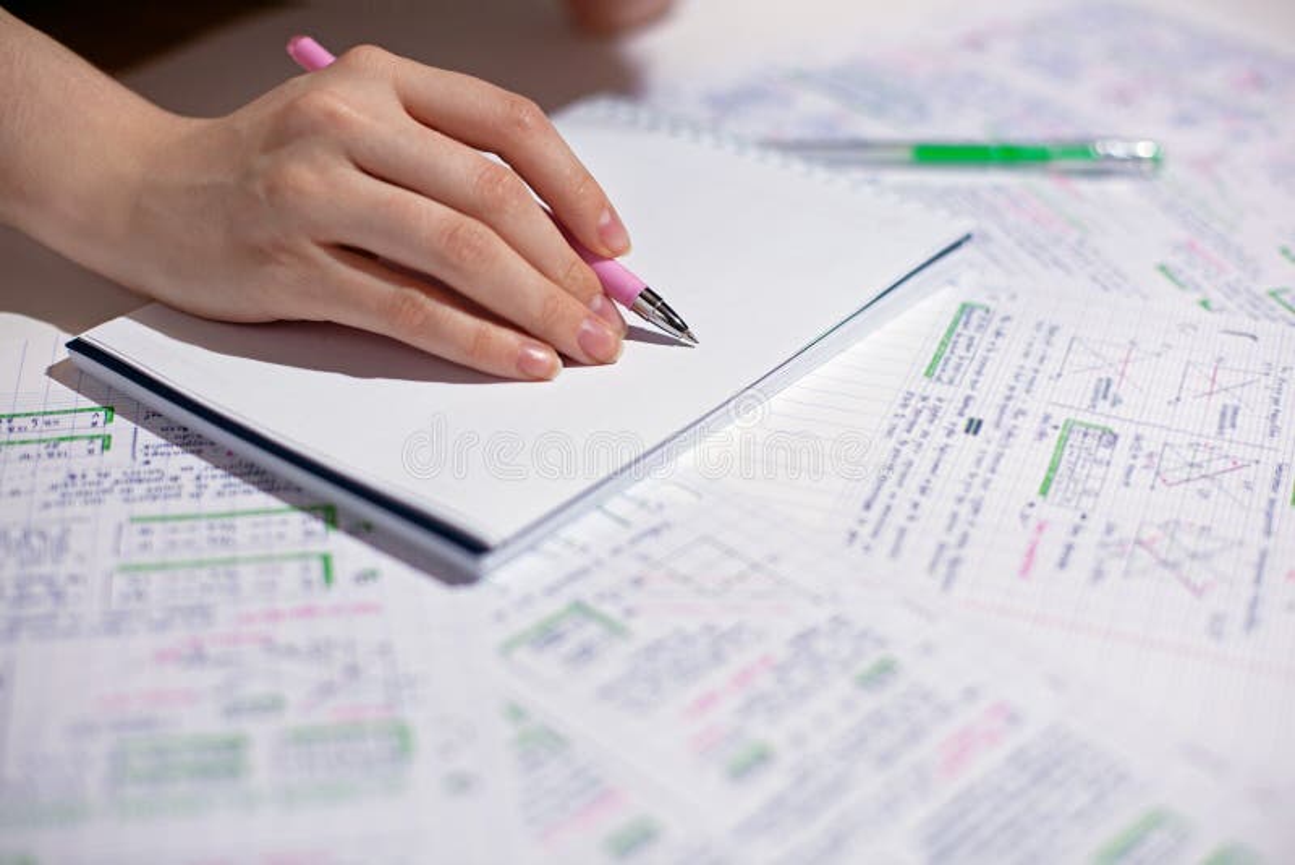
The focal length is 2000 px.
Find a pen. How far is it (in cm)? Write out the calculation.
Position in the image: (596, 263)
Edge pixels: (288, 39), (696, 340)
Span in pixels = sqrt((696 - 288)^2 + (340 - 39)^2) = 507 px
True span: about 13.6 cm
Depth = focal length * true span / span in pixels = 2000 * 13.6 / 507 = 53.6 cm
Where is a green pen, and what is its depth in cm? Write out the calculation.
Position in the image: (981, 154)
Edge pixels: (761, 141), (1163, 154)
Span in pixels = sqrt((1163 - 761)^2 + (154 - 141)^2) = 402 px
True span: about 13.4 cm
Depth = focal length * true span / span in pixels = 2000 * 13.4 / 402 = 66.7 cm
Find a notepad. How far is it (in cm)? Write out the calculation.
Position in the image: (588, 420)
Edge pixels: (180, 420), (963, 225)
Span in pixels = sqrt((963 - 180)^2 + (420 - 225)^2) = 807 px
True span: about 21.4 cm
Depth = focal length * true span / span in pixels = 2000 * 21.4 / 807 = 53.0 cm
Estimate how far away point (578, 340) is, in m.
0.52
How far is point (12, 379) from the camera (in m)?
0.55
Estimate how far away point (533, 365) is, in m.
0.52
